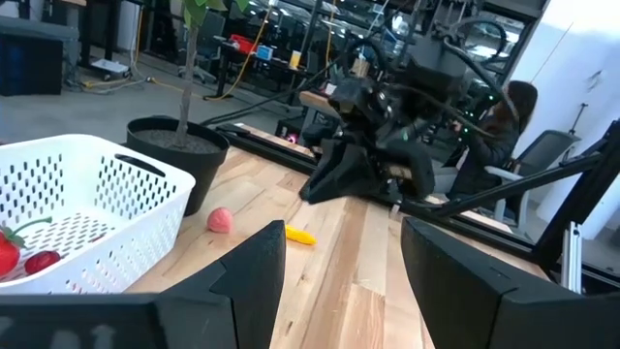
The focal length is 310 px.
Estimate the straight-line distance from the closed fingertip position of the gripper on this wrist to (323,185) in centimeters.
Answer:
22.8

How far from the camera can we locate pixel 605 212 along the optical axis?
146.23 inches

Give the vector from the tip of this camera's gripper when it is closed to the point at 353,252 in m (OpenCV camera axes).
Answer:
(0.048, 0.091, 0.352)

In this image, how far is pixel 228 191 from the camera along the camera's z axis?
0.509m

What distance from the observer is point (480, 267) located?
2.72 inches

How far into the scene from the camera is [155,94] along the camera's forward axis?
147.03 inches

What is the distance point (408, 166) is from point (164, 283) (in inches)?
10.29

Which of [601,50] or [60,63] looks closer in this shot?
[60,63]

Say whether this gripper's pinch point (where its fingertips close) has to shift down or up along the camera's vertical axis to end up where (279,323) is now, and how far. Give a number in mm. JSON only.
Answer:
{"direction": "down", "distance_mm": 122}

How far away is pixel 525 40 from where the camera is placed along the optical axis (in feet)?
13.713

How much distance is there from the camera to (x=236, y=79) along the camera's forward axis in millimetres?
4287

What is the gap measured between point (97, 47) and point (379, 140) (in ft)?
15.224

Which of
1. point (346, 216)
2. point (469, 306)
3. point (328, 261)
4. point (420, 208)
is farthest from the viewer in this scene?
point (420, 208)

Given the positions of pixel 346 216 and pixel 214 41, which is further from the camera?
pixel 214 41

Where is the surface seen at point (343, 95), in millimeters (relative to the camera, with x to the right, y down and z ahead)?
(32, -87, 335)

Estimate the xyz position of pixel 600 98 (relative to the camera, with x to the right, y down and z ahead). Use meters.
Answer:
(3.591, -0.991, 3.888)

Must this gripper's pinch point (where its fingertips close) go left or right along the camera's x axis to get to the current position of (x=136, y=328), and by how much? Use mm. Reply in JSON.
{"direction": "left", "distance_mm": 31}

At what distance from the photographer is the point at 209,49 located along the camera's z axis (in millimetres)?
4663

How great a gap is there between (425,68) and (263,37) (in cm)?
411.3

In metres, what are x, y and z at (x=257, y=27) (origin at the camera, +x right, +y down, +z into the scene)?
(-0.733, -1.957, 4.080)

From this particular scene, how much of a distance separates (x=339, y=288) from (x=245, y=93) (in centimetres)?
442.3

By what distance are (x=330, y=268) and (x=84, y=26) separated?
13.913ft

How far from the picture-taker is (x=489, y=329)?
0.061 m

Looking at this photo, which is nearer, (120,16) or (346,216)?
(346,216)

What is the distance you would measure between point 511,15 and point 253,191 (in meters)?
5.168

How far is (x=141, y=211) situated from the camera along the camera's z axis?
0.348 m

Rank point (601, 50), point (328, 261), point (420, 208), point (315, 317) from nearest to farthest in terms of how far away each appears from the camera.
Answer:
point (315, 317) → point (328, 261) → point (420, 208) → point (601, 50)
